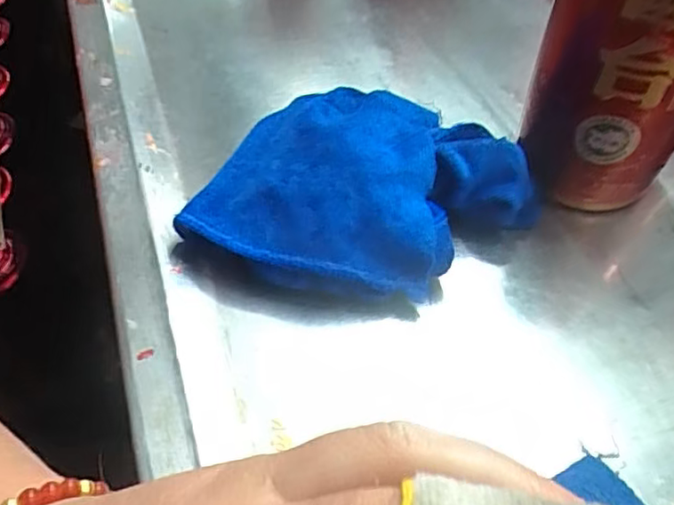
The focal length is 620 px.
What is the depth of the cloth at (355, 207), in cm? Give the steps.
Edge pixels: (214, 174), (537, 214)
Real span ≈ 15.8 cm
Apparent span = √((537 − 214)² + (214 − 174)²) = 325 px
Depth = focal length × real span ÷ apparent span = 620 × 15.8 ÷ 325 = 30.1 cm
